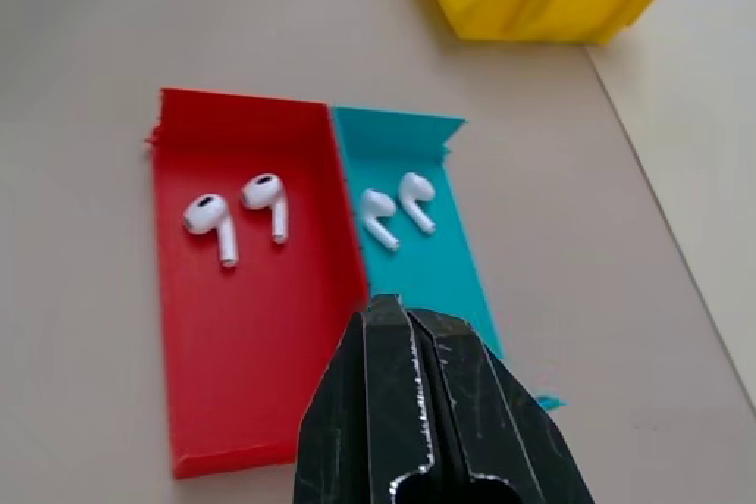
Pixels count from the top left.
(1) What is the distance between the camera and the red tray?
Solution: 22.9 cm
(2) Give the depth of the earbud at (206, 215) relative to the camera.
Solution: 23.5 cm
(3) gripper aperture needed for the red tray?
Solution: 8.0 cm
